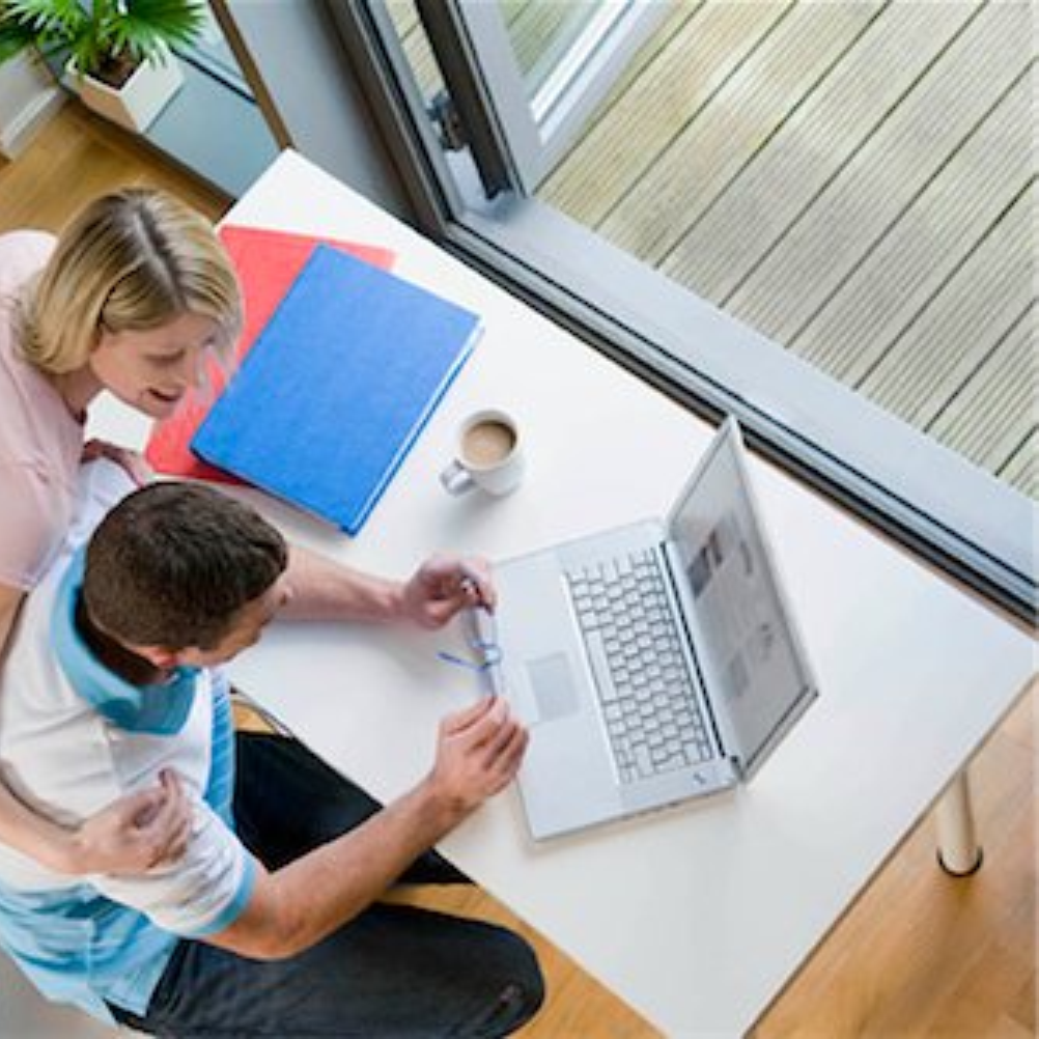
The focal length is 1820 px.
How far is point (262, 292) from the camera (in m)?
2.03
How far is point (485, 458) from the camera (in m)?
1.87
